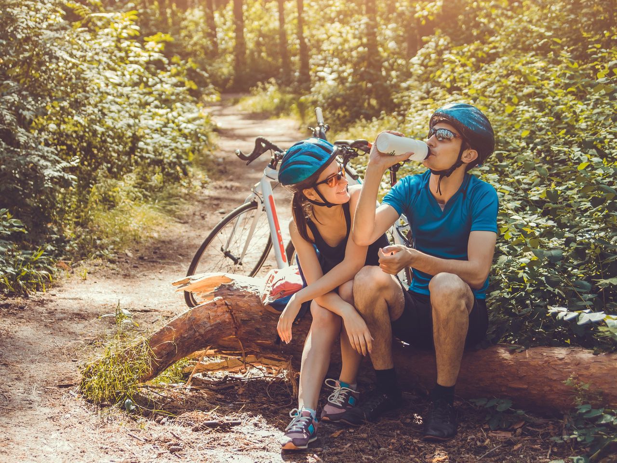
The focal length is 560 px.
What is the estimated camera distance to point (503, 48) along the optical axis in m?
8.28

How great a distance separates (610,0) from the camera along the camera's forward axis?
7.25m

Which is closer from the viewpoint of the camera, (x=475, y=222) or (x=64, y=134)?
(x=475, y=222)

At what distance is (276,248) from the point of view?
417cm

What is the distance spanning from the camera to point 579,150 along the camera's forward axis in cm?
390

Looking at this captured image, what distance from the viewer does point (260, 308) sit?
337cm

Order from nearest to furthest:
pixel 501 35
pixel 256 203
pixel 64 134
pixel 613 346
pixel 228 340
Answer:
pixel 613 346 → pixel 228 340 → pixel 256 203 → pixel 64 134 → pixel 501 35

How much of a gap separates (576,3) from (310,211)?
22.3 ft

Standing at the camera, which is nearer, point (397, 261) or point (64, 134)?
point (397, 261)

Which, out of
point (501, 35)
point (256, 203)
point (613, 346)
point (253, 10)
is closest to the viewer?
point (613, 346)

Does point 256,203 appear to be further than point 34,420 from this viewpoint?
Yes

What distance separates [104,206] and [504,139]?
4.49 metres

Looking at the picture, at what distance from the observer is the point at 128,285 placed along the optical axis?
5.18 m

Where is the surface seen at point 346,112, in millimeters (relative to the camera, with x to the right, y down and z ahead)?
(793, -2499, 11648)

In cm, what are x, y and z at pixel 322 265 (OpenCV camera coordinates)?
(8, 20, 318)

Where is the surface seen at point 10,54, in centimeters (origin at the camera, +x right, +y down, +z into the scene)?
(-298, -177, 555)

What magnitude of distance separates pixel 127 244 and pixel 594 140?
4.63m

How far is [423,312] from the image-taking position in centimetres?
289

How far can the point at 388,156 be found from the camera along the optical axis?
9.18 ft

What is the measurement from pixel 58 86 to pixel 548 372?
558 cm

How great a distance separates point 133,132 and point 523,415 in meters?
6.47

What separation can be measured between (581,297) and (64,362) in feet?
10.1

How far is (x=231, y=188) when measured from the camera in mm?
9008
